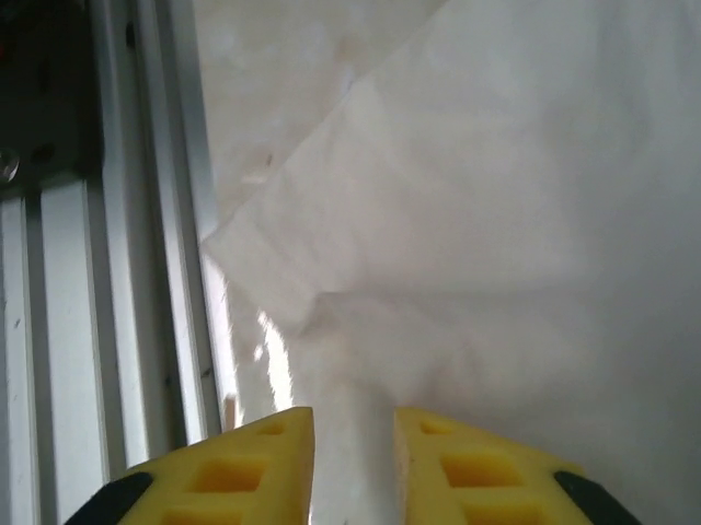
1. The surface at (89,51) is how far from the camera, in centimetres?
18.3 cm
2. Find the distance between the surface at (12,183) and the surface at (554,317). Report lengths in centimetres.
20.9 cm
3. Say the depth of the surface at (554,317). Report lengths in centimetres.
13.3 cm
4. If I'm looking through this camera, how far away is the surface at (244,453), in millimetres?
70 mm
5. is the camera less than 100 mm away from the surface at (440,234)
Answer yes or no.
no
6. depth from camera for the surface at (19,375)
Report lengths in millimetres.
164 mm
